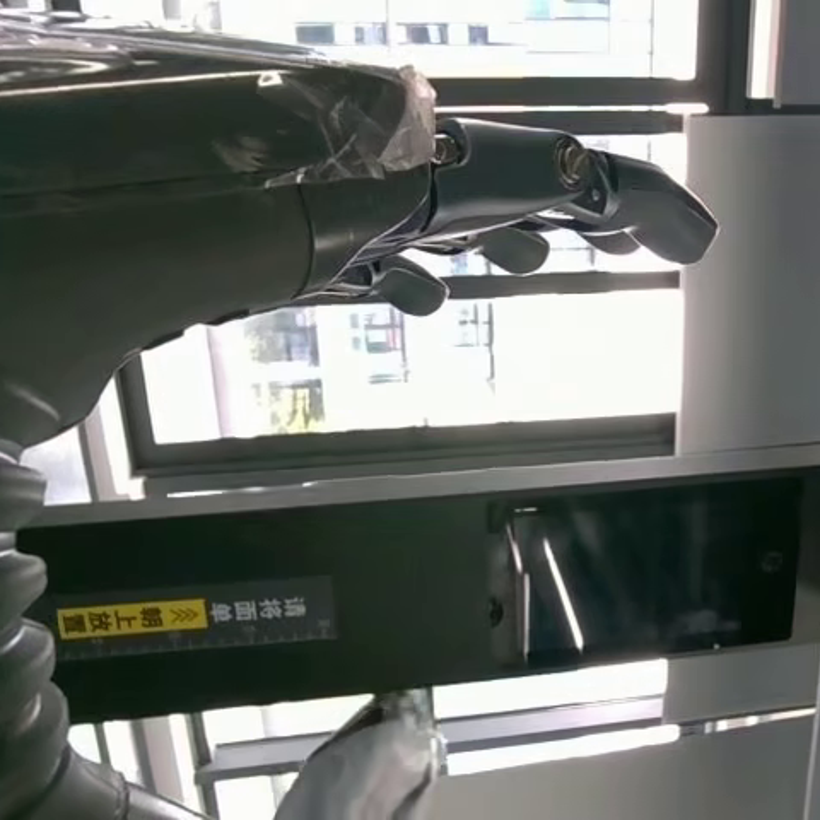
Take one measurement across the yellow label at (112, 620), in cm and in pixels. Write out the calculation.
Actual size ≈ 9.9 cm
Opposite edges: (57, 624), (205, 614)
Size in pixels = √((205 - 57)² + (624 - 614)²) = 148 px
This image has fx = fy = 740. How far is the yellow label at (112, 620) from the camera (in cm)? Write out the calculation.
Depth = focal length × actual size / size in pixels = 740 × 9.9 / 148 = 49.5 cm
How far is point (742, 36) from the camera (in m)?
2.68
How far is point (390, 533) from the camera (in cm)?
50.3
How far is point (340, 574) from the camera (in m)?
0.51
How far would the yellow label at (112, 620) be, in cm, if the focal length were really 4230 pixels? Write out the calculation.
Depth = focal length × actual size / size in pixels = 4230 × 9.9 / 148 = 283.0 cm
